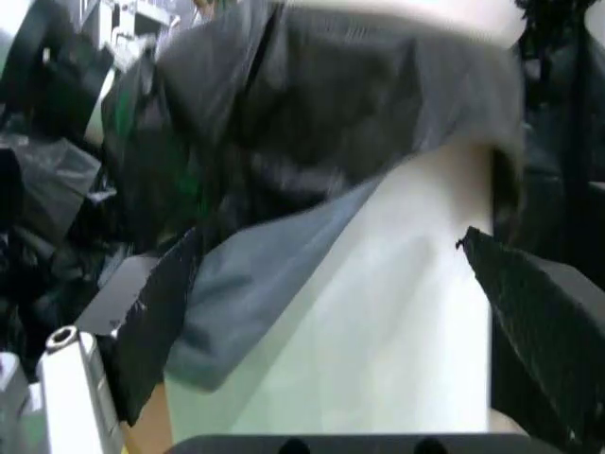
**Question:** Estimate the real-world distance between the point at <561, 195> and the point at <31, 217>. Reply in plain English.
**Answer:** My estimate is 828 millimetres.

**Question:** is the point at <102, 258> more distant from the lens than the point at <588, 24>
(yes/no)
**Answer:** Yes.

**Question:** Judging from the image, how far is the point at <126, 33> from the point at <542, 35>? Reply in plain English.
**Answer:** Around 1157 millimetres, point to point.

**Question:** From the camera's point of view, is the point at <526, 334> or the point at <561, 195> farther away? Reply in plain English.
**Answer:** The point at <561, 195> sits farther back.

